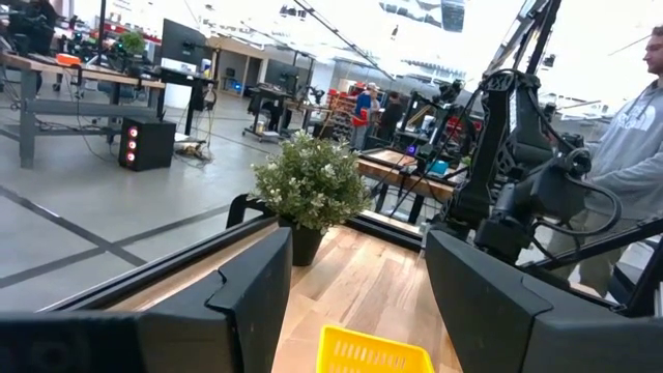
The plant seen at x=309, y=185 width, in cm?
Roughly 15.1 centimeters.

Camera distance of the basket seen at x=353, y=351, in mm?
Somewhere near 343 millimeters.

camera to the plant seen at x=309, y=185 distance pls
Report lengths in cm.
Around 49.8 centimeters.

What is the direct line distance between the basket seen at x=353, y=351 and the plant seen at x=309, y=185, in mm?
238 millimeters or so.

